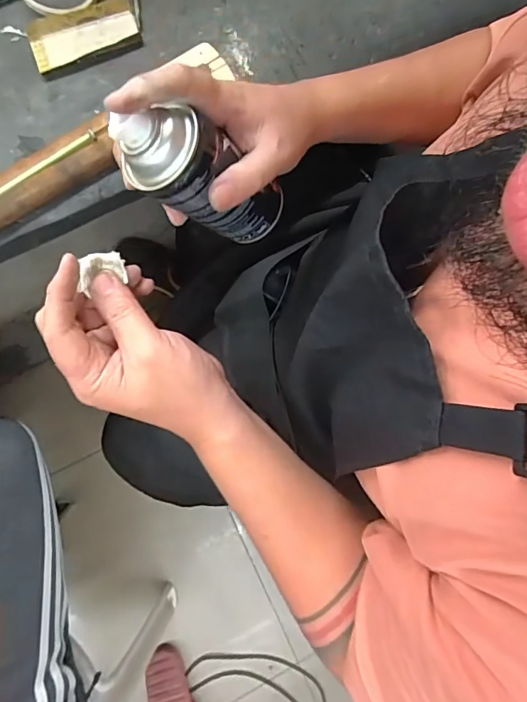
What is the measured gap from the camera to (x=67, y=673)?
63.9 cm

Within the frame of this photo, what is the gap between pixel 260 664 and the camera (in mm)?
1172

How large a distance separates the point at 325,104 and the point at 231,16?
22.0 cm

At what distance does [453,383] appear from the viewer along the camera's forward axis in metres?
0.278

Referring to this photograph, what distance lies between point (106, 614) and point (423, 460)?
1.080m

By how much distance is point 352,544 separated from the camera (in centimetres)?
39.4

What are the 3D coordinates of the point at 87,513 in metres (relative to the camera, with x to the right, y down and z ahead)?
(-0.410, 0.360, 1.139)

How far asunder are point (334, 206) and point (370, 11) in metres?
0.221

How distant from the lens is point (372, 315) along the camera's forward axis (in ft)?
1.020

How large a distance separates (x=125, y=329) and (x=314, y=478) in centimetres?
20.7

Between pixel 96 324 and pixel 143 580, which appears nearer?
pixel 96 324

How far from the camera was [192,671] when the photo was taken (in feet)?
3.742

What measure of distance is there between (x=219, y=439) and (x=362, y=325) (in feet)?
0.421

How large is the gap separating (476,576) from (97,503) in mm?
1066

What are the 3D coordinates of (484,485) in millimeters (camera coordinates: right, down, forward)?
(107, 62, 250)

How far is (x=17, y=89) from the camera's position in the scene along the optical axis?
437 millimetres

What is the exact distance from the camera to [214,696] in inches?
45.00

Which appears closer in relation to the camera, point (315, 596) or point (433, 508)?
point (433, 508)

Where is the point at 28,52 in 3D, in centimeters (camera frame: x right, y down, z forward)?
(-25.1, -31.8, 44.0)

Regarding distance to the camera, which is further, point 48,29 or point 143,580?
point 143,580

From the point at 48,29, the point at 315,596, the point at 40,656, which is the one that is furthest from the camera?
the point at 40,656

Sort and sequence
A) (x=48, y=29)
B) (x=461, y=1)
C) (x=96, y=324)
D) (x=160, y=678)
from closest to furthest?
(x=96, y=324)
(x=48, y=29)
(x=461, y=1)
(x=160, y=678)

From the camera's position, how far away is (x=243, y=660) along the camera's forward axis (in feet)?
3.824
